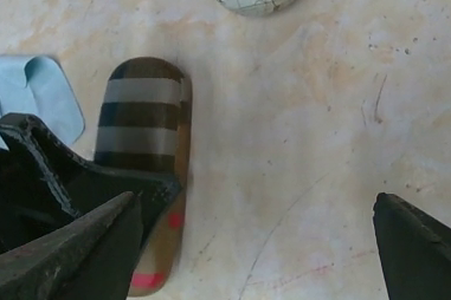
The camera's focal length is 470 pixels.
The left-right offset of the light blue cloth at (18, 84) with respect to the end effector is 224 millimeters left.
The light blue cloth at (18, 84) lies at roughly 414 millimeters from the camera.
